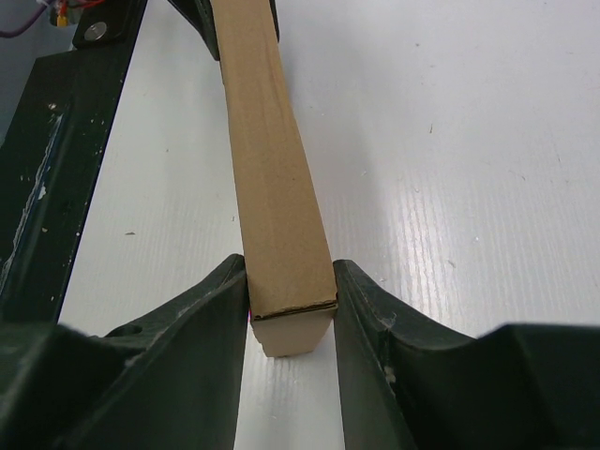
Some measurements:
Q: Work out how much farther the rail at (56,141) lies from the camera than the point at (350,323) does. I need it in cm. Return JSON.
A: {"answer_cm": 28.0}
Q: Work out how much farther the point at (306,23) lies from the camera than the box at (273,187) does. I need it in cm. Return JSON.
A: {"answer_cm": 22.0}
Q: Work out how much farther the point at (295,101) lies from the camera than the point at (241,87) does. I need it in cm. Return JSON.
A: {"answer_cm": 16.2}
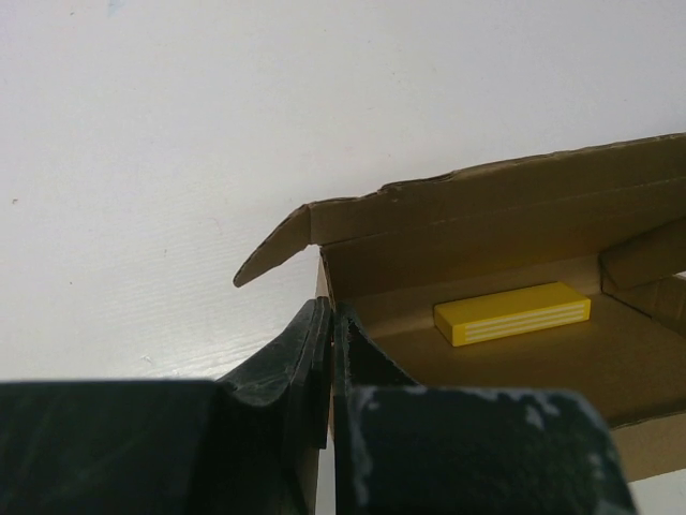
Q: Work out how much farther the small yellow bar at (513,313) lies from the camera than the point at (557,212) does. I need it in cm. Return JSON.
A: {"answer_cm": 6.0}
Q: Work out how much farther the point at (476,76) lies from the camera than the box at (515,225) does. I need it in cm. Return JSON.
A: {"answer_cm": 14.3}
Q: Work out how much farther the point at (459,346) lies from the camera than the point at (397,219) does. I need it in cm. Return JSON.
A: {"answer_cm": 8.6}
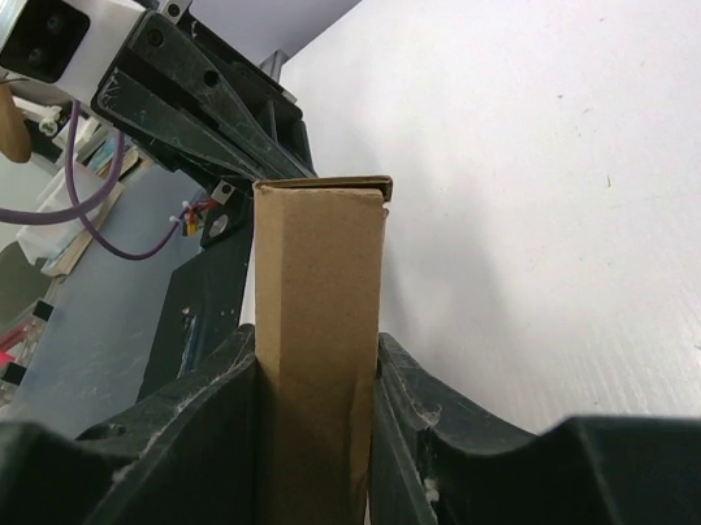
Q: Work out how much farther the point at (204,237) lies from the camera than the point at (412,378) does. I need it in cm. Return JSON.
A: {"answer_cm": 47.8}
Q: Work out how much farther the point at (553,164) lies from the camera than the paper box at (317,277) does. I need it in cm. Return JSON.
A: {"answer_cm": 21.1}
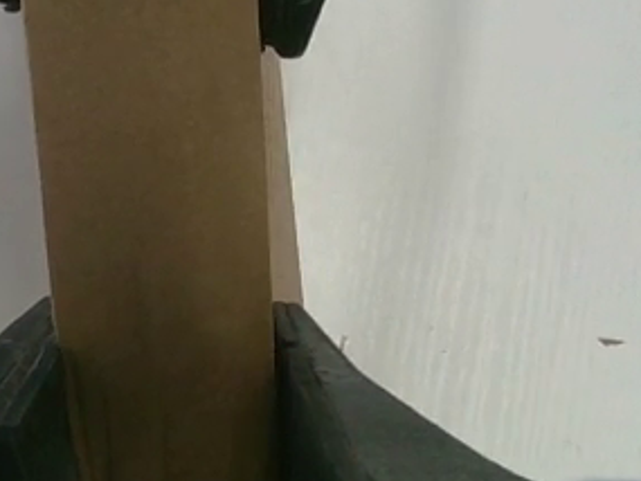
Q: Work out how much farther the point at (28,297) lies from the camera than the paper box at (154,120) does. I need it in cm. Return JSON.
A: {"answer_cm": 12.0}
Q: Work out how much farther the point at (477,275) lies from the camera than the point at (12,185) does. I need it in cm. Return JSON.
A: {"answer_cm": 5.5}
